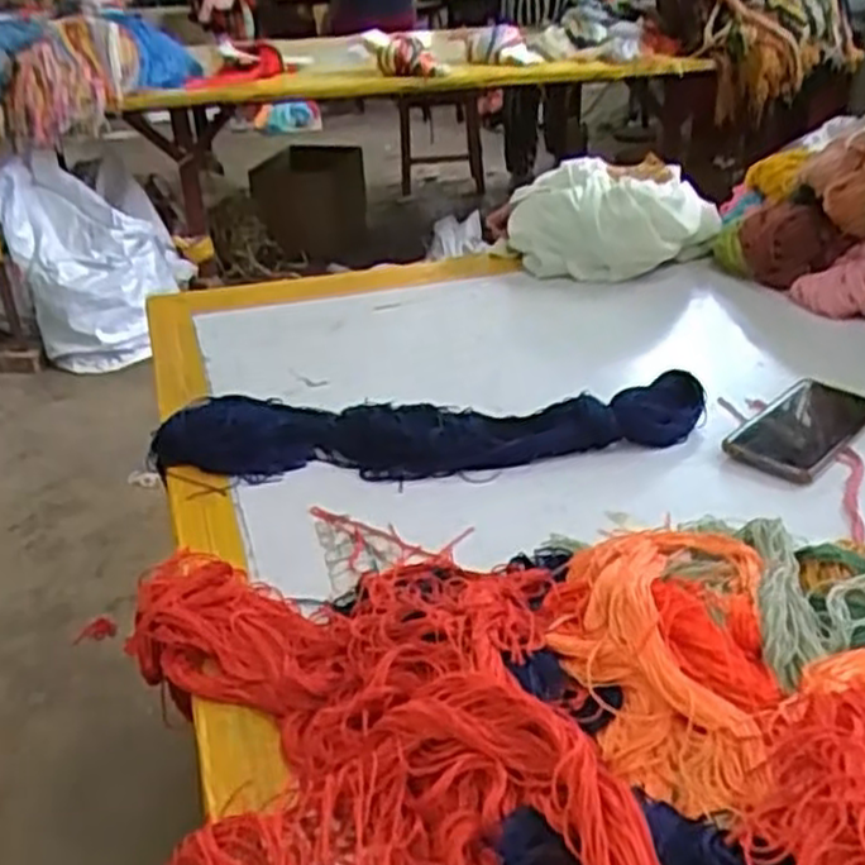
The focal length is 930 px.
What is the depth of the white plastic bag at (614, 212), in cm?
111.3
